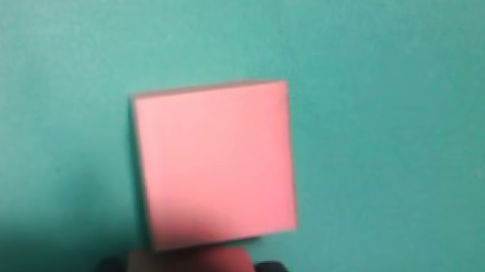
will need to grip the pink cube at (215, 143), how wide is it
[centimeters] 2.9 centimeters.
